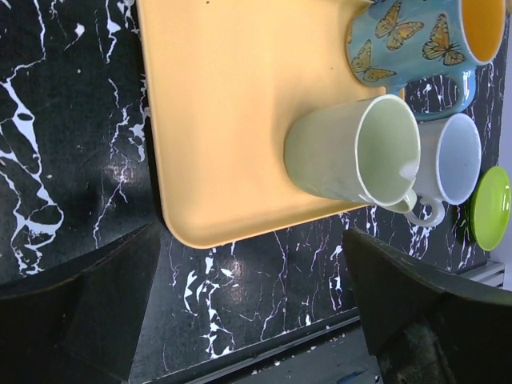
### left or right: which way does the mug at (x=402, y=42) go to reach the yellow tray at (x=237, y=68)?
left

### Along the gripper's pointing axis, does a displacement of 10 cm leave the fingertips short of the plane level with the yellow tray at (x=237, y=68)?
Yes.

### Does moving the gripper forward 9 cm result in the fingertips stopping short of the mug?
Yes.

